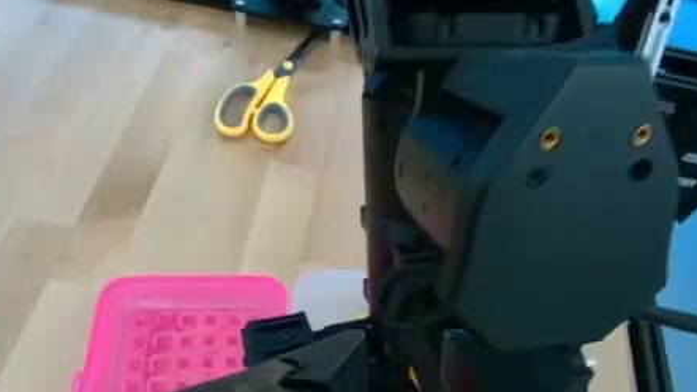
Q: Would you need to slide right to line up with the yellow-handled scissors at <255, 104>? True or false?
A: False.
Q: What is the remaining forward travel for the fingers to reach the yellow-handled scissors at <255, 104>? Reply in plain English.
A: The remaining forward travel before the fingers are even with the yellow-handled scissors at <255, 104> is 42.7 cm.
